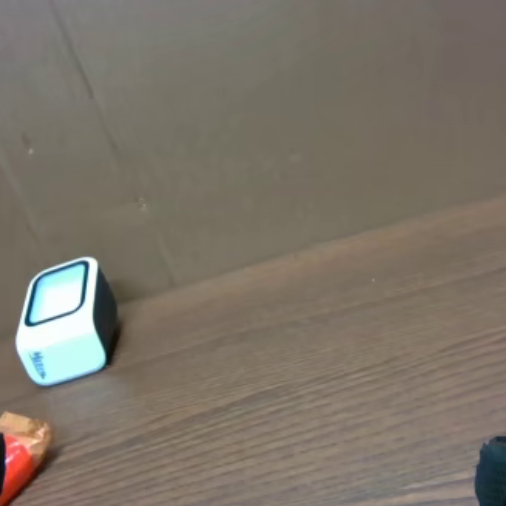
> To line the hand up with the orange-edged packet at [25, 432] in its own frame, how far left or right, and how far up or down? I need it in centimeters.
Left 19.0 cm; down 23.5 cm
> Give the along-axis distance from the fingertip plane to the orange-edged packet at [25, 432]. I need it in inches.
10.5 in
